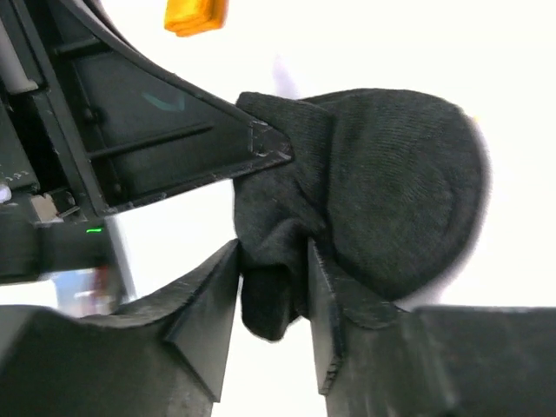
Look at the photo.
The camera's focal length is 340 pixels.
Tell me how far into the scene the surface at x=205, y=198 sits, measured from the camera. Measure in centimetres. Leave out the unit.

25.4

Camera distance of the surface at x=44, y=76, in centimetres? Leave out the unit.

11.6

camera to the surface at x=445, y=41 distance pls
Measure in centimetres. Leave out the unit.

12.0

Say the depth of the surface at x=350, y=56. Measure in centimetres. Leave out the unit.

15.2

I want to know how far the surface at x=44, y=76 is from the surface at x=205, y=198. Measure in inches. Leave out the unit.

5.7

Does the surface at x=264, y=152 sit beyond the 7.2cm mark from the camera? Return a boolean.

True

